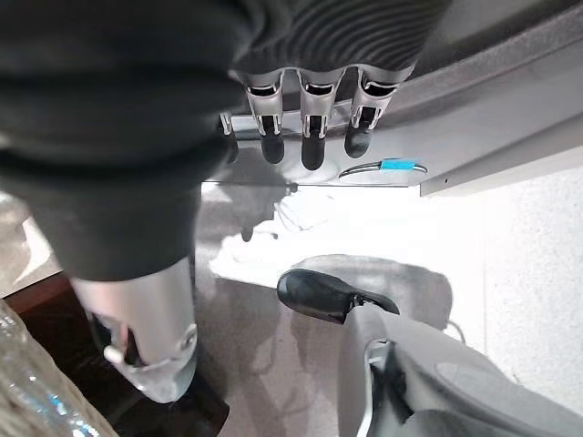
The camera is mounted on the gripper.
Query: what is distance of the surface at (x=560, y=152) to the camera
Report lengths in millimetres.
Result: 222 millimetres.
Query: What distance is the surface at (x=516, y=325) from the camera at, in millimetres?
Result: 489 millimetres.
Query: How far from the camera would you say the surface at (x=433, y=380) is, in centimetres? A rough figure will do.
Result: 13 centimetres.
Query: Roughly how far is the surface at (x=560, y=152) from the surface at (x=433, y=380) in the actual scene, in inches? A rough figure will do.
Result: 9 inches.
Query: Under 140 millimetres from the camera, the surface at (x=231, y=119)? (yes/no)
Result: No.
